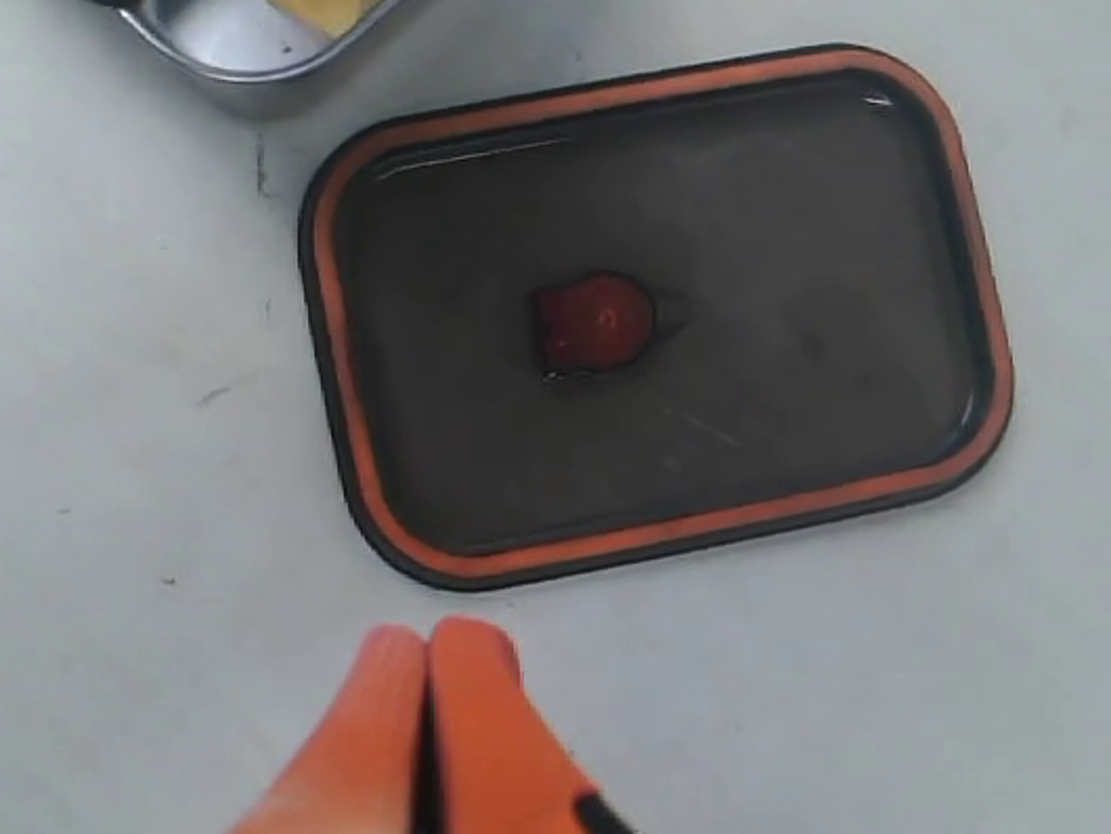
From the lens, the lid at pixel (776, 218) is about 34.8 cm away.
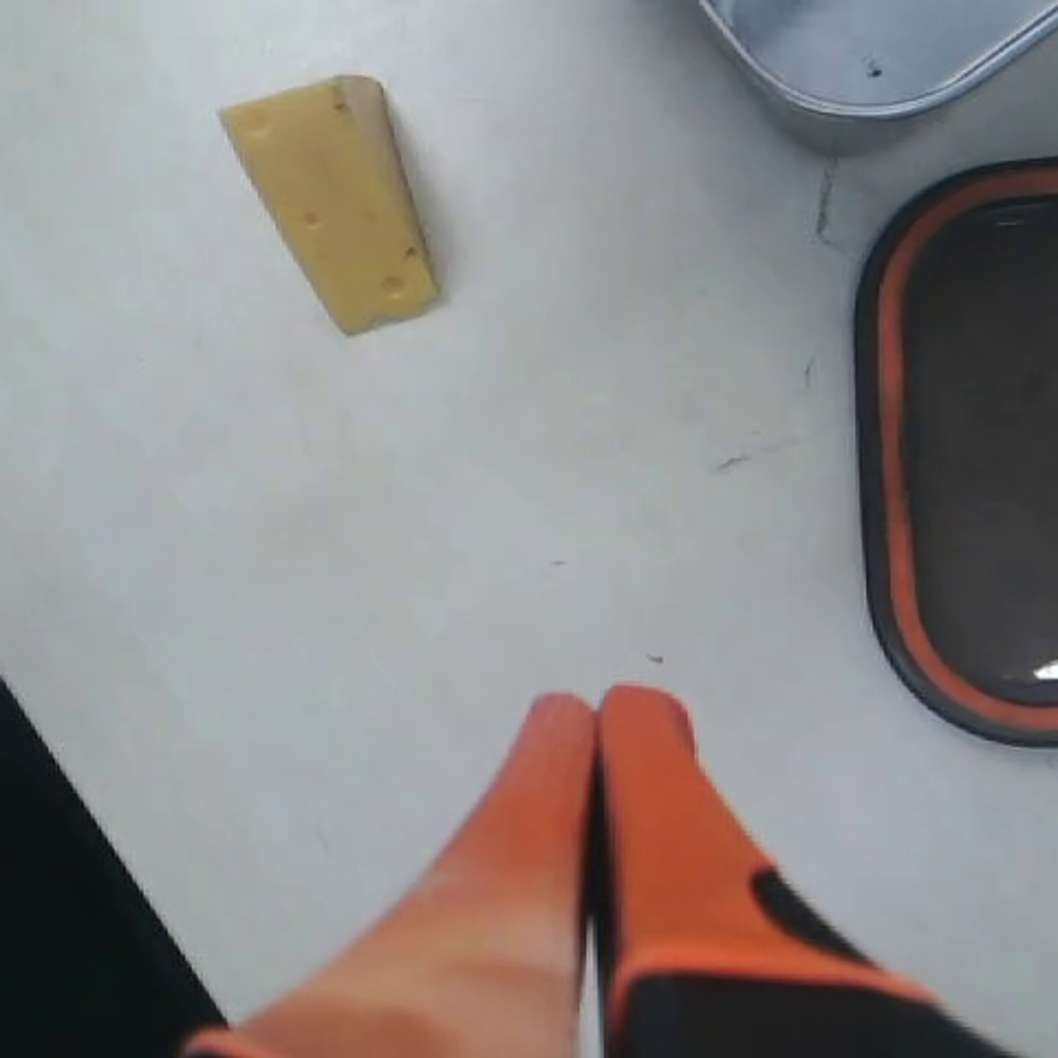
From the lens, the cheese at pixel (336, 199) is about 30.1 cm away.
